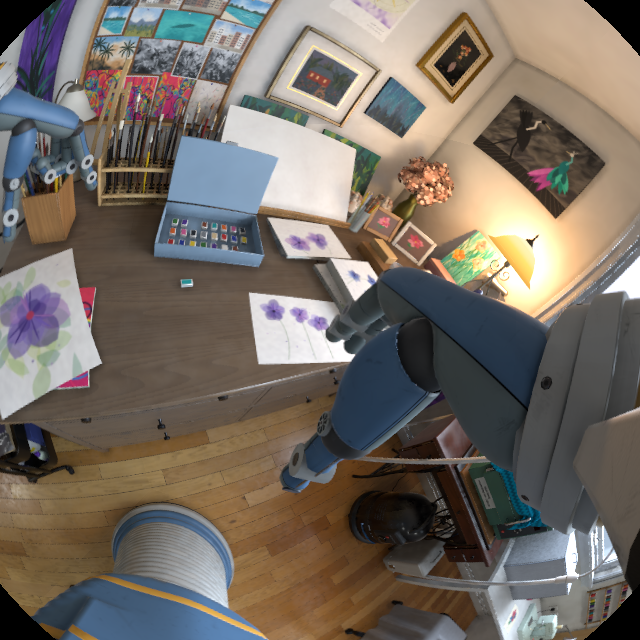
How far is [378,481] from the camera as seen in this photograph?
4.909ft

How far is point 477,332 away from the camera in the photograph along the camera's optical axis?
0.080 metres

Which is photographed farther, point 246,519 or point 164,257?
point 246,519

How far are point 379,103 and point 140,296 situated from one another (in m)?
1.358

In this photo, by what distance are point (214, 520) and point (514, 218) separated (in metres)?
2.312

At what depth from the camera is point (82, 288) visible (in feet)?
1.228

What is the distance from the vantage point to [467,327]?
85 mm

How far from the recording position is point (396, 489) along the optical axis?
1.513 m

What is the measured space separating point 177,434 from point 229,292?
83.1 cm

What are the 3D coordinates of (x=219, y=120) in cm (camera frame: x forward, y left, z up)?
(77.4, 43.3, 86.0)

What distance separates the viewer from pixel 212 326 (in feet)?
1.708

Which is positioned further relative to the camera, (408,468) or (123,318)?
(408,468)

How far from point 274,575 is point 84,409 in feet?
4.491

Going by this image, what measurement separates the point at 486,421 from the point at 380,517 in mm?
1456

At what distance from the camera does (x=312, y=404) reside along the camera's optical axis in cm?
163.2

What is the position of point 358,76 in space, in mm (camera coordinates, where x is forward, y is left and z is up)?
(759, -179, 1132)

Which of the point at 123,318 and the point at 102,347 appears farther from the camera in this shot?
the point at 123,318

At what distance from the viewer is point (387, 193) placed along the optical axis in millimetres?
1595

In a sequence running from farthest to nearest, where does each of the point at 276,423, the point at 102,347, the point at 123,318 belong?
1. the point at 276,423
2. the point at 123,318
3. the point at 102,347

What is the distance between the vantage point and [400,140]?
3.935ft

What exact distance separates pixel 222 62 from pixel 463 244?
1.535 m

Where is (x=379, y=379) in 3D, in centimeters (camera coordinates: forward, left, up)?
(11.5, -2.8, -2.8)

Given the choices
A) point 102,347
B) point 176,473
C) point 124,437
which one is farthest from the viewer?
point 176,473
